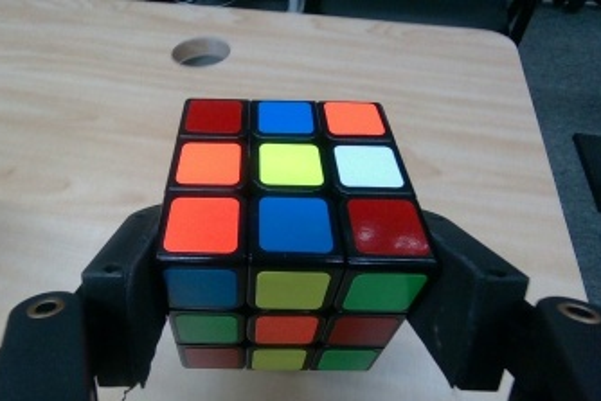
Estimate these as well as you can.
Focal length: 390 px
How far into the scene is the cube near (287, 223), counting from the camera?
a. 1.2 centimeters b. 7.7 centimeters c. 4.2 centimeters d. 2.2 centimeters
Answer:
b. 7.7 centimeters
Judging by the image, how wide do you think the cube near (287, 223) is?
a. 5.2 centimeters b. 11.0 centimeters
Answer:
a. 5.2 centimeters
